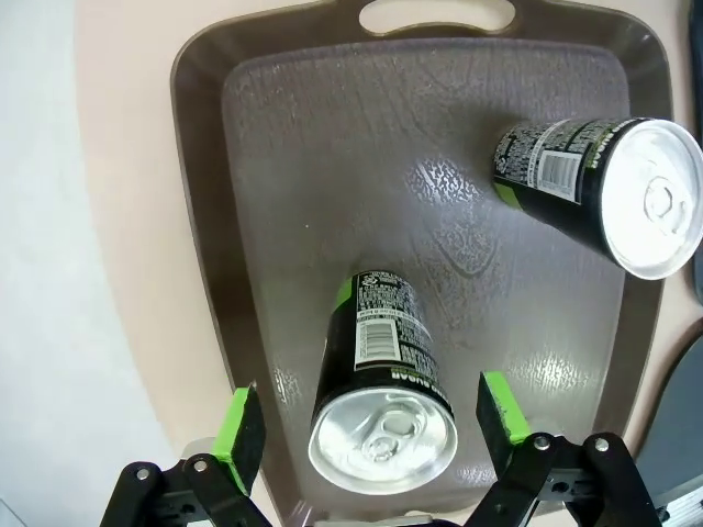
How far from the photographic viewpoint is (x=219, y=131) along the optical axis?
0.674ft

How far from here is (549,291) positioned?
0.233 metres

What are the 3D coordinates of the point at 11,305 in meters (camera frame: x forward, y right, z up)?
(0.261, -0.303, -0.033)

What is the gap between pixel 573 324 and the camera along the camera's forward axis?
0.240 m

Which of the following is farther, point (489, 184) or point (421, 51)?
point (489, 184)

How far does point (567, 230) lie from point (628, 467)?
0.087m

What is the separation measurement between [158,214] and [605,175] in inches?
9.21

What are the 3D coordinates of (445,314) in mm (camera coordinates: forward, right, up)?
(240, 58, -28)

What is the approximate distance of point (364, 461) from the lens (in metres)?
0.132

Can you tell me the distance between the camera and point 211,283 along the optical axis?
0.214 m

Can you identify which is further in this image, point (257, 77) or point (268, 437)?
point (268, 437)

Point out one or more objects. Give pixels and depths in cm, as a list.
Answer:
- brown tray (287,165): 21.4 cm
- upright Pepsi can (379,351): 14.2 cm

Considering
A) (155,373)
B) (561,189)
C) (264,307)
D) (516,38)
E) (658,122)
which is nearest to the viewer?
(658,122)

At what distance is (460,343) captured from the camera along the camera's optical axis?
247 millimetres

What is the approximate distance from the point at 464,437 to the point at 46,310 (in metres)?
0.348

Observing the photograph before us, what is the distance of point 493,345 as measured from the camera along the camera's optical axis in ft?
0.810

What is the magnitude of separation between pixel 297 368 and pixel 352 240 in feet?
0.312

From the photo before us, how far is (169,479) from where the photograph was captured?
0.086 m
